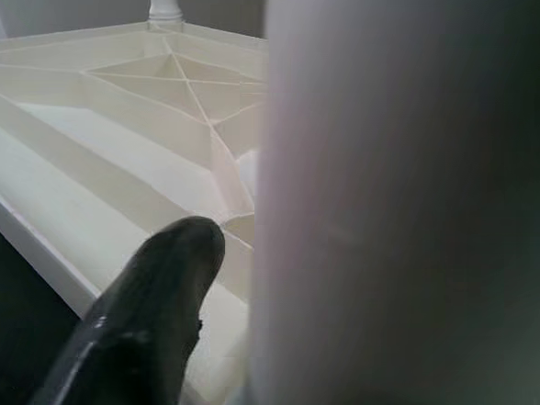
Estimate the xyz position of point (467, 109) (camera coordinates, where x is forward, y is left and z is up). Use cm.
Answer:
(6.1, -3.3, 1.5)

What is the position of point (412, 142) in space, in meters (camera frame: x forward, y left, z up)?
(0.067, -0.026, 0.011)

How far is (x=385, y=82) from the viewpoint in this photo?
2.75 inches

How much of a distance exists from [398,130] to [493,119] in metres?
0.015

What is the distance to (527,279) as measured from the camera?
0.064 meters

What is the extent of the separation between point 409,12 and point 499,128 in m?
0.026

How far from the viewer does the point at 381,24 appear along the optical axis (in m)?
0.070

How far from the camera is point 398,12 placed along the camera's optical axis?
67mm

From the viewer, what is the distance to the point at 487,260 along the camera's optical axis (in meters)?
0.064

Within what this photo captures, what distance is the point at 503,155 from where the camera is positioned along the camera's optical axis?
0.060 m

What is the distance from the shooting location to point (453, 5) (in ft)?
0.201

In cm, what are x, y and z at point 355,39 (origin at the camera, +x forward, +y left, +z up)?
(7.5, -1.8, 3.3)

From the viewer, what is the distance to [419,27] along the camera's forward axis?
0.065 metres

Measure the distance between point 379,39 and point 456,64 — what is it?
0.052ft

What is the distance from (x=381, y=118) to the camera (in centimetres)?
7.1

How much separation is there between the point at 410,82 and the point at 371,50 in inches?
0.44
